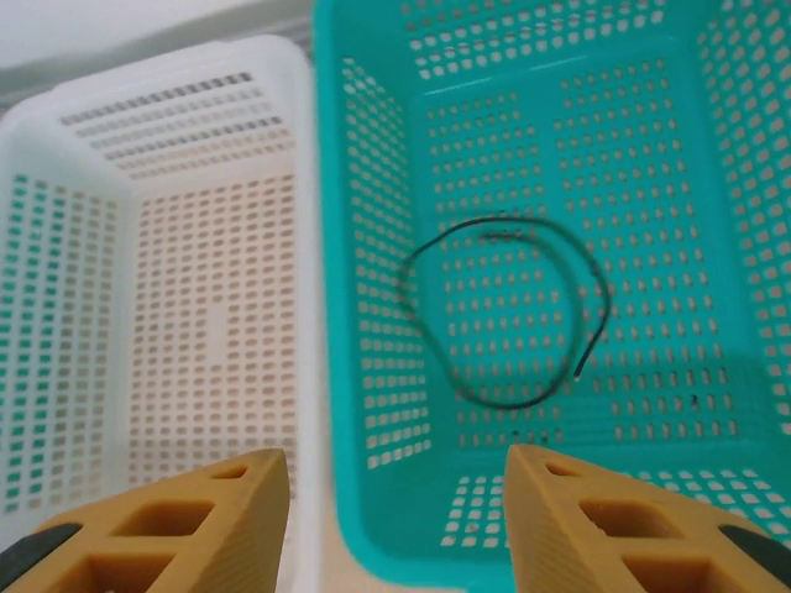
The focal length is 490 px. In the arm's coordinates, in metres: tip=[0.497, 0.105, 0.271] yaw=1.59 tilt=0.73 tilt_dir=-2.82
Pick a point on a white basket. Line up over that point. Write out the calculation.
White basket: at (161, 272)
Spot straight below the gripper: (494, 421)
Gap right in the image ≈ -0.278 m
Gap up in the image ≈ 0.121 m
Image right, in the arm's axes = (cos(yaw), sin(yaw)) = (cos(1.59), sin(1.59)) = (-0.019, 1.000)
Image up, in the arm's axes = (-sin(yaw), cos(yaw)) = (-1.000, -0.019)
Move = gap right · image right + gap up · image up = -0.278 · (-0.019, 1.000) + 0.121 · (-1.000, -0.019) = (-0.116, -0.280) m
Target = tip + move = (0.497, 0.105) + (-0.116, -0.280) = (0.381, -0.175) m
Distance to move = √((-0.116)² + (-0.280)²) = 0.303 m
Lined up before the move (within 0.02 m)? 0.303 ≥ 0.02, so no
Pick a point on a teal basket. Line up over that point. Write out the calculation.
Teal basket: at (627, 122)
Spot straight below the gripper: (494, 421)
Gap right in the image ≈ 0.099 m
Gap up in the image ≈ 0.198 m
Image right, in the arm's axes = (cos(yaw), sin(yaw)) = (cos(1.59), sin(1.59)) = (-0.019, 1.000)
Image up, in the arm's axes = (-sin(yaw), cos(yaw)) = (-1.000, -0.019)
Move = gap right · image right + gap up · image up = 0.099 · (-0.019, 1.000) + 0.198 · (-1.000, -0.019) = (-0.200, 0.095) m
Target = tip + move = (0.497, 0.105) + (-0.200, 0.095) = (0.297, 0.200) m
Distance to move = √((-0.200)² + 0.095²) = 0.221 m
Lined up before the move (within 0.02 m)? 0.221 ≥ 0.02, so no
